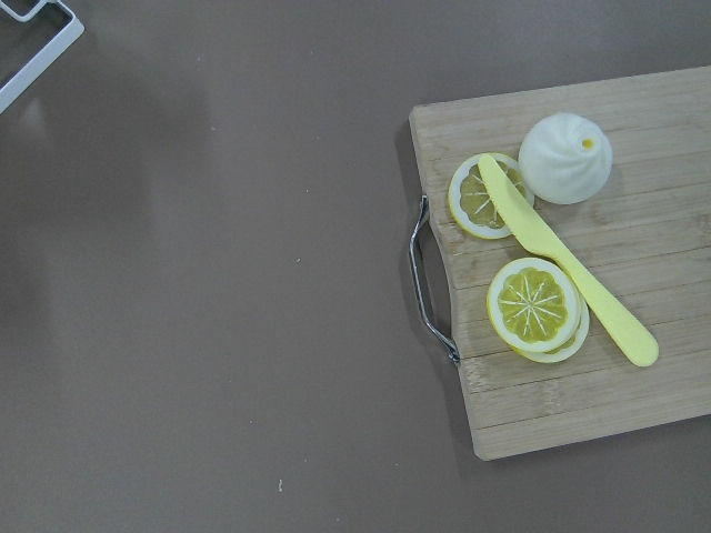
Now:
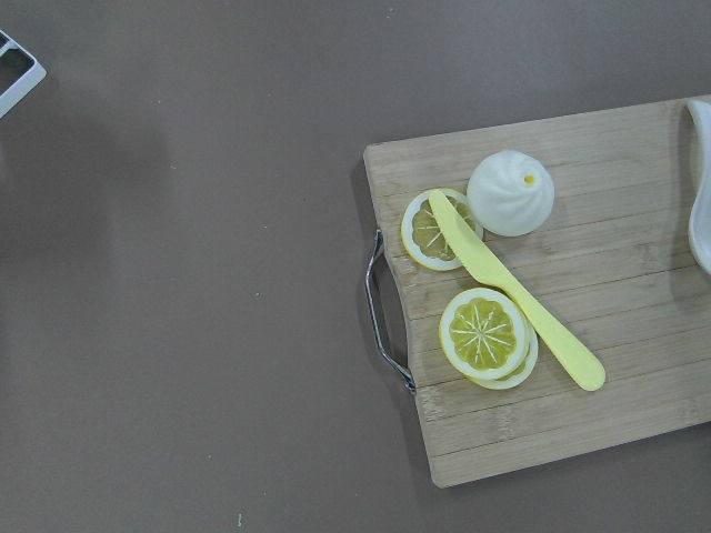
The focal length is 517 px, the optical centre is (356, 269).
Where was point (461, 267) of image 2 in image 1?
[510, 235]
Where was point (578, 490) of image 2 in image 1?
[624, 467]
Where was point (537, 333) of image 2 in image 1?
[588, 306]
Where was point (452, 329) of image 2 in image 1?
[501, 299]
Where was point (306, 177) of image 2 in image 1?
[349, 139]
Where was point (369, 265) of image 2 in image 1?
[413, 233]
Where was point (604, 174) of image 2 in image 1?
[664, 141]
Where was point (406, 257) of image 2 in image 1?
[452, 224]
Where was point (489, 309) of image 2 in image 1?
[539, 279]
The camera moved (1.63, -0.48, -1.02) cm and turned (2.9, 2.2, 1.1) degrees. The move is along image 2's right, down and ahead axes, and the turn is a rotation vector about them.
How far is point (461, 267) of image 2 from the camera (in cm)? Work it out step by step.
Same point in image 1: (510, 235)
Lens distortion: small
With the camera's turn undone = (510, 235) rotated by (-2.9, -2.2, -1.1) degrees = (488, 259)
Disparity in x = 488 - 461 = 27 px
Pixels from centre = 488 - 356 = 132 px
Depth = (focal length * move right - pixels from centre * move ahead) / disparity = (517 * 1.63 - 132 * (-1.02)) / 27 = (842.71 - (-134.64)) / 27 = 977.35 / 27 = 36.2 cm
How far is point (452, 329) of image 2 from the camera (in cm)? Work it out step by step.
Same point in image 1: (501, 299)
Lens distortion: small
With the camera's turn undone = (501, 299) rotated by (-2.9, -2.2, -1.1) degrees = (481, 322)
Disparity in x = 481 - 452 = 29 px
Pixels from centre = 481 - 356 = 125 px
Depth = (focal length * move right - pixels from centre * move ahead) / disparity = (517 * 1.63 - 125 * (-1.02)) / 29 = (842.71 - (-127.5)) / 29 = 970.21 / 29 = 33.5 cm
